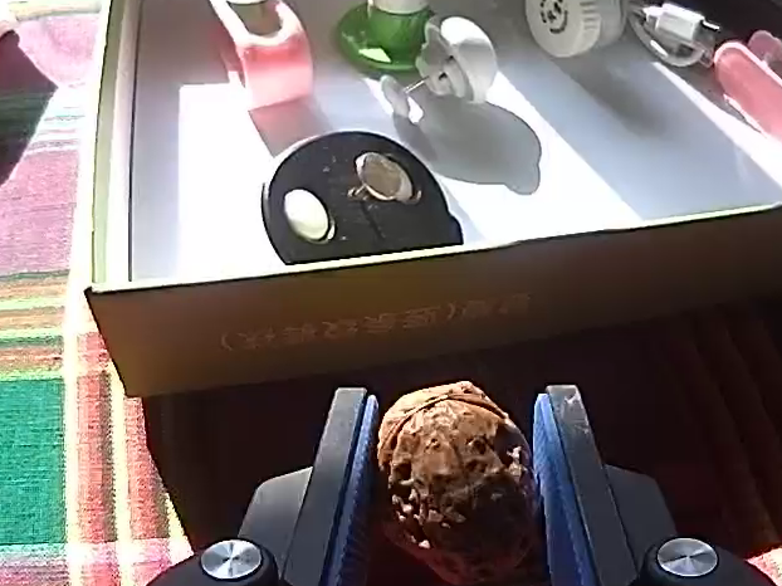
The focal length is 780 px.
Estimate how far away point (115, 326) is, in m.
0.123
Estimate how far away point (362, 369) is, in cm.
15.3
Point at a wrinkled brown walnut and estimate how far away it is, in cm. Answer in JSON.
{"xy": [454, 479], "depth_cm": 10.1}
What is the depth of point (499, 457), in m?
0.104
